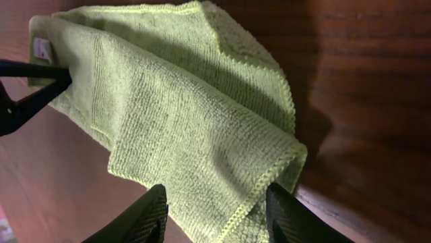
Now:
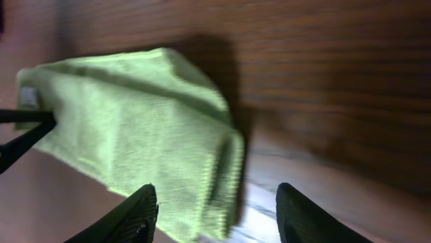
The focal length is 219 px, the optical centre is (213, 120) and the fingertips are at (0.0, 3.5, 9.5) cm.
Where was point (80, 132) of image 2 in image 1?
[95, 97]
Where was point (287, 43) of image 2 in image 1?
out of view
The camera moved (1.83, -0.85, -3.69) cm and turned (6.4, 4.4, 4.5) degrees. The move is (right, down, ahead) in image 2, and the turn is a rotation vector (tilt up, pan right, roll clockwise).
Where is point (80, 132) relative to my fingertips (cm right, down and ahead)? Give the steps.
Same point in image 1: (95, 97)
Lens distortion: small
Without the rotation = (95, 97) rotated by (-6.4, -4.4, -4.5) degrees = (72, 131)
Parallax in x = 72 − 80 = -8 px, too small to triangulate
Depth ≈ 22.6 cm
Right of the camera ≈ -13.9 cm
Down from the camera ≈ 1.3 cm
Offset = (right, down, depth) − fingertips = (-13.9, 1.3, 22.6) − (0.0, 3.5, 9.5) = (-13.9, -2.2, 13.1) cm
Between the fingers? no
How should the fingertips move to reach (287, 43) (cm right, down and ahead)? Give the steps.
Same point in image 1: out of view, so can't triangulate
Depth ≈ 11.6 cm
Right of the camera = (x − centre x) × depth / focal length = (287 − 213) × 11.6 / 219 = 3.9 cm
Down from the camera = (y − centre y) × depth / focal length = (43 − 120) × 11.6 / 219 = -4.1 cm
Offset = (right, down, depth) − fingertips = (3.9, -4.1, 11.6) − (0.0, 3.5, 9.5) = (3.9, -7.6, 2.1) cm
Between the fingers? no
